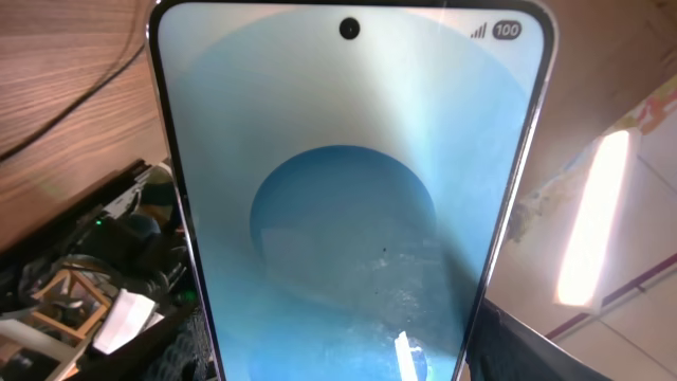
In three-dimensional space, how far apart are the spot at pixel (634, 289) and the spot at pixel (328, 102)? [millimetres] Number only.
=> 3047
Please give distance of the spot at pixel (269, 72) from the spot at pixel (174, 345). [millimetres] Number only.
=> 60
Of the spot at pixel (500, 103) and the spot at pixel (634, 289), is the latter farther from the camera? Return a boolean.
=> true
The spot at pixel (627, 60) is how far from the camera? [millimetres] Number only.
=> 739
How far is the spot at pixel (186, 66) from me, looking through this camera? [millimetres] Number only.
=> 64
